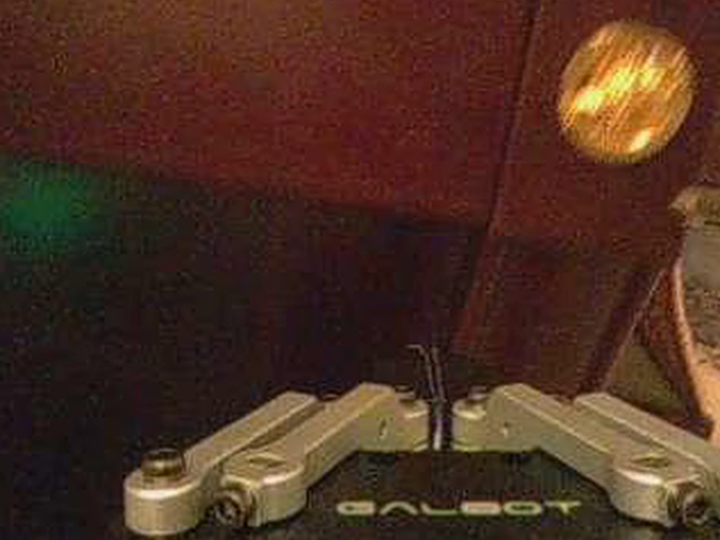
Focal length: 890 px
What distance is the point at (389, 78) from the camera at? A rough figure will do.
About 291 mm.
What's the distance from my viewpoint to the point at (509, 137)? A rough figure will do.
About 296 mm.
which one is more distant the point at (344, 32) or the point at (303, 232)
The point at (303, 232).
